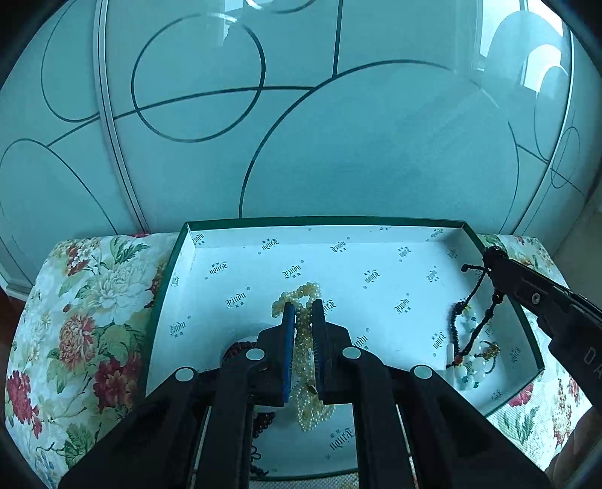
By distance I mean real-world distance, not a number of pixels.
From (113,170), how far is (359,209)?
1.112ft

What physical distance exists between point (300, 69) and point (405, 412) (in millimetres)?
259

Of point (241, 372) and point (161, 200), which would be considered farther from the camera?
point (161, 200)

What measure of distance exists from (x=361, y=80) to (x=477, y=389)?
312 mm

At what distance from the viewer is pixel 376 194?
281mm

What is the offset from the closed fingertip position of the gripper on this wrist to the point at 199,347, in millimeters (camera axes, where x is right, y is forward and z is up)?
(-82, 26, -40)

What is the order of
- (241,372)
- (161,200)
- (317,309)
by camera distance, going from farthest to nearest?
(161,200) → (317,309) → (241,372)

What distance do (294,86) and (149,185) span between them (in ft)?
0.694

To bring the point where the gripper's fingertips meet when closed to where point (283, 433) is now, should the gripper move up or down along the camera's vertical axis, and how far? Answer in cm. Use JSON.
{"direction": "down", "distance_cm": 8.6}

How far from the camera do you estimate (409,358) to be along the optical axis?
0.159 m

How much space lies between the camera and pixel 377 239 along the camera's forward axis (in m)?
0.246

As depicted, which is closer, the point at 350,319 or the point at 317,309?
the point at 317,309

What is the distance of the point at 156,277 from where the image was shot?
20.2cm

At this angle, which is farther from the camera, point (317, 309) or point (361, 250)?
point (361, 250)

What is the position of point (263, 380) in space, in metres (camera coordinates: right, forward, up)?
(-0.014, 0.071, -0.045)

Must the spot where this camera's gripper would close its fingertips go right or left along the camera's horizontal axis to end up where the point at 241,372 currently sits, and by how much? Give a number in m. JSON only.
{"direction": "left", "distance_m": 0.020}

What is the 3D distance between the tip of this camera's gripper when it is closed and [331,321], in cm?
6.1

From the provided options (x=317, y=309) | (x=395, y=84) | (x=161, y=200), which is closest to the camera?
(x=317, y=309)

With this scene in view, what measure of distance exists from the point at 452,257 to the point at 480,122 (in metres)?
0.191

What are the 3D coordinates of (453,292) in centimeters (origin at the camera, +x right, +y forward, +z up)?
(16.0, 20.6, -4.3)

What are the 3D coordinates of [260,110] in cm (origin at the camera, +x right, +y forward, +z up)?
(-4.3, 19.9, 14.3)

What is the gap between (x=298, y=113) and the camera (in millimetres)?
206

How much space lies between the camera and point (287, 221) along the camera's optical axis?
223mm

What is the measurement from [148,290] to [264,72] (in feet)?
0.791

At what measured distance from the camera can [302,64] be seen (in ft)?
0.549

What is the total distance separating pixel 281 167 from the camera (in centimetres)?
24.9

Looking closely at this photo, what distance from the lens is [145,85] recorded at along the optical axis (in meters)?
0.151
